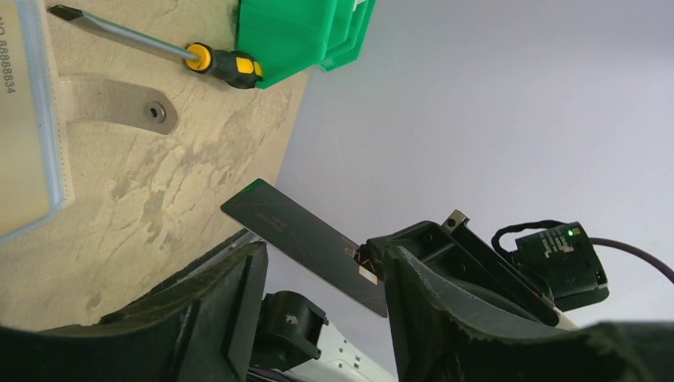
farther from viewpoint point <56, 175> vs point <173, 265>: Point <173, 265>
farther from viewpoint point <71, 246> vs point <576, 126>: Point <576, 126>
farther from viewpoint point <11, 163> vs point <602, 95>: Point <602, 95>
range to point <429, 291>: 0.089 metres
